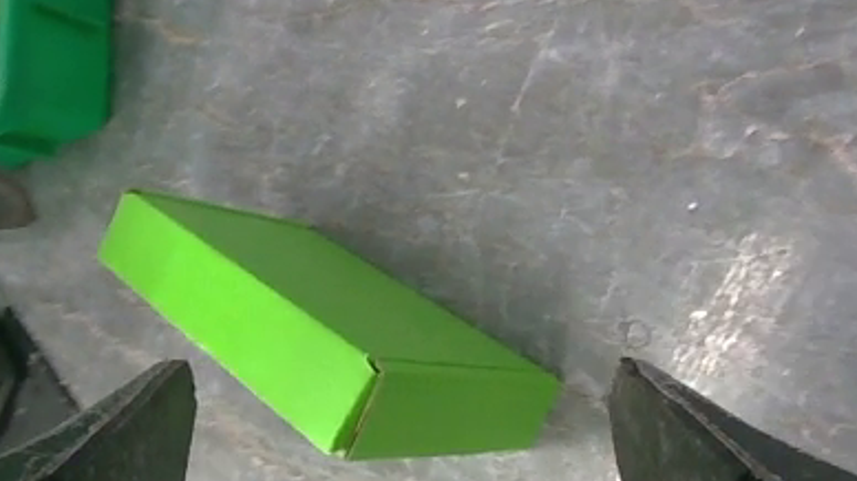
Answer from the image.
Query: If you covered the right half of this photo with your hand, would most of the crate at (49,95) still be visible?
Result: yes
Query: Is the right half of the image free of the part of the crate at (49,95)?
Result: yes
